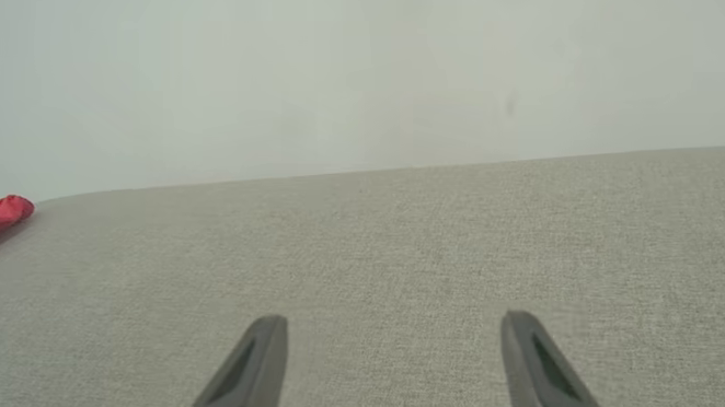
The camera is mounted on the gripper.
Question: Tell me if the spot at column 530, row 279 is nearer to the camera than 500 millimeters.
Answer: yes

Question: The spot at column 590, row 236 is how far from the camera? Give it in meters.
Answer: 0.277 meters

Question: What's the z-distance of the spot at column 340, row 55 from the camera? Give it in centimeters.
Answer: 60.5 centimeters

